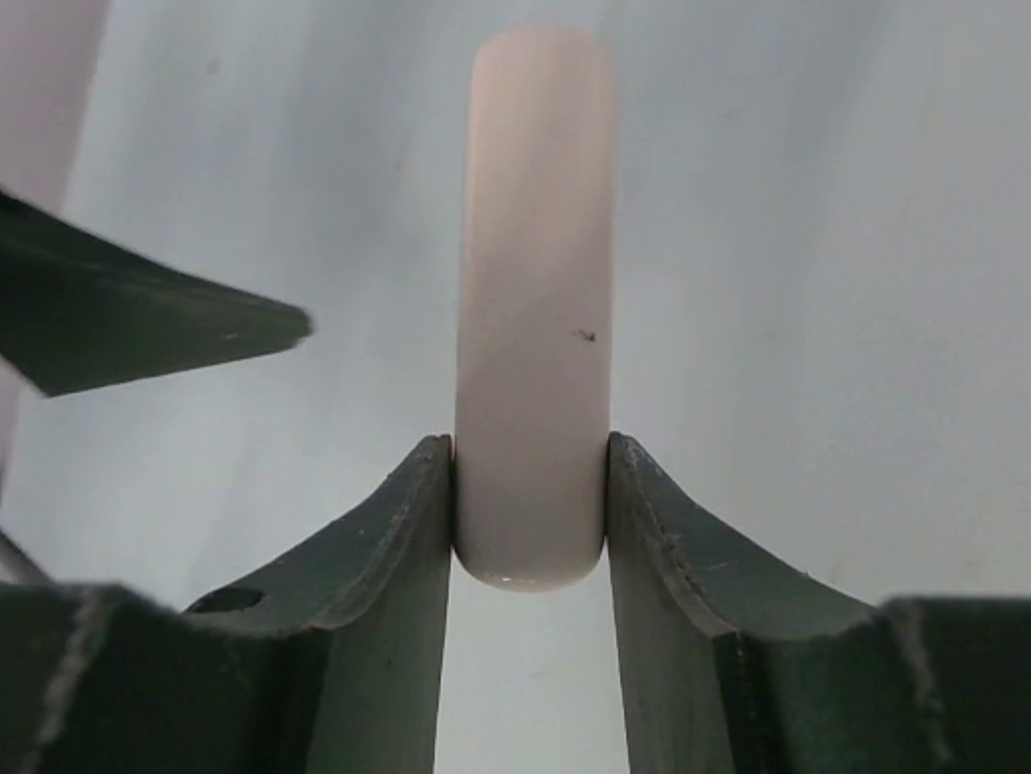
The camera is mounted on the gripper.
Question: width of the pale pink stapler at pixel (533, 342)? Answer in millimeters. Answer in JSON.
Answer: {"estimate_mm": 28}

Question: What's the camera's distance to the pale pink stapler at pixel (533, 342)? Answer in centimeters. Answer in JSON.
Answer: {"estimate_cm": 13.9}

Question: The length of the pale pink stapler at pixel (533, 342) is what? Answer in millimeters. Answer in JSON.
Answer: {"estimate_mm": 101}

